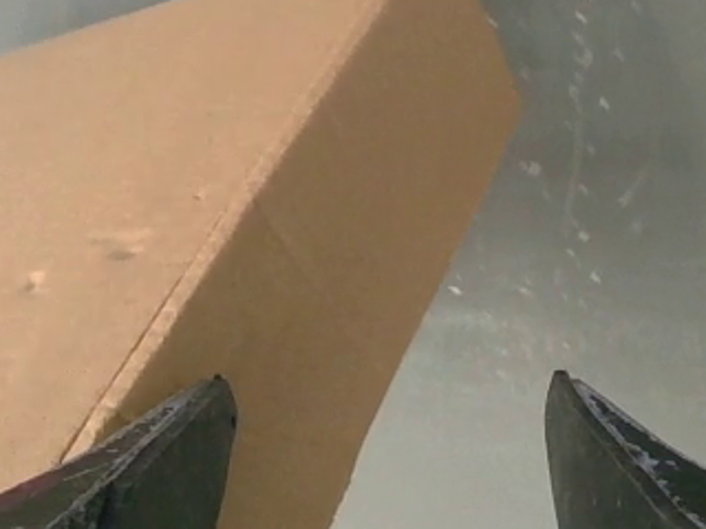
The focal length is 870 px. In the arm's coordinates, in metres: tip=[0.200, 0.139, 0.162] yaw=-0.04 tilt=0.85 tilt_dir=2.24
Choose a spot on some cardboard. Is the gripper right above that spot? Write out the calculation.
Cardboard: pixel (223, 179)
Where the gripper would land: (679, 239)
Error right in the picture ≈ -0.046 m
Error up in the picture ≈ 0.031 m
Picture right, in the arm's axes = (cos(yaw), sin(yaw)) = (cos(-0.04), sin(-0.04)) = (0.999, -0.040)
Picture up, in the arm's axes = (-sin(yaw), cos(yaw)) = (0.040, 0.999)
Move = error right × picture right + error up × picture up = -0.046 × (0.999, -0.040) + 0.031 × (0.040, 0.999) = (-0.045, 0.033) m
Target = tip + move = (0.200, 0.139) + (-0.045, 0.033) = (0.155, 0.172) m
Distance to move = √((-0.045)² + 0.033²) = 0.056 m
Lined up (within 0.02 m)? 0.056 ≥ 0.02, so no
